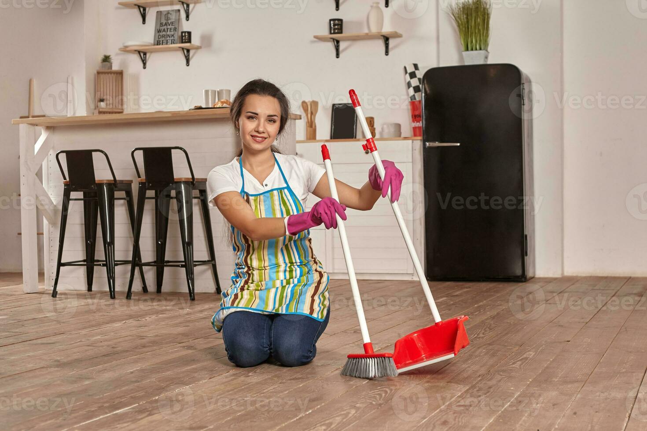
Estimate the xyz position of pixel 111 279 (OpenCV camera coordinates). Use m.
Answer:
(-1.24, 0.37, 4.05)

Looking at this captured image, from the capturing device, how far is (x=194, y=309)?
3.54 m

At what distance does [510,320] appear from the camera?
9.97 feet

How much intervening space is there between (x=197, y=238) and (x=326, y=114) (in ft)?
5.99

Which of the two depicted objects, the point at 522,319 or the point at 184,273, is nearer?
the point at 522,319

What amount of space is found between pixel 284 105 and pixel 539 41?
3047 millimetres

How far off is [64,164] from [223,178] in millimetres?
2575

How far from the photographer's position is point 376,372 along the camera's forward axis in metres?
1.99

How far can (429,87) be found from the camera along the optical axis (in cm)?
470

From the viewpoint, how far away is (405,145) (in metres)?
4.82

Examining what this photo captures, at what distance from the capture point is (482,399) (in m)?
1.77

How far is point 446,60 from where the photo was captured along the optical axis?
5.08 m

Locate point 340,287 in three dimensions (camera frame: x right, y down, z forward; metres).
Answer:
(0.11, 0.46, 4.45)

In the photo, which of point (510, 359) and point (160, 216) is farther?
point (160, 216)

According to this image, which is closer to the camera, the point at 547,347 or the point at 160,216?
the point at 547,347

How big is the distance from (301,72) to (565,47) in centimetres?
201

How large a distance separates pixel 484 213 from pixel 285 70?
81.7 inches

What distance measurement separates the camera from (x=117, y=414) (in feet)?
5.57

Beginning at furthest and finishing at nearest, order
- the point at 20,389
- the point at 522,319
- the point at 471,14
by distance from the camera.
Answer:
the point at 471,14
the point at 522,319
the point at 20,389

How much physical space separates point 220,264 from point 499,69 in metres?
2.22

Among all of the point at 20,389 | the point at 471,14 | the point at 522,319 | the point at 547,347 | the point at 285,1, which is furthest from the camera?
the point at 285,1

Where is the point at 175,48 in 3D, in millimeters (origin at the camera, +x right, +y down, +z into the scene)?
(-1260, -1421, 5898)

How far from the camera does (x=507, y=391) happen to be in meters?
1.85
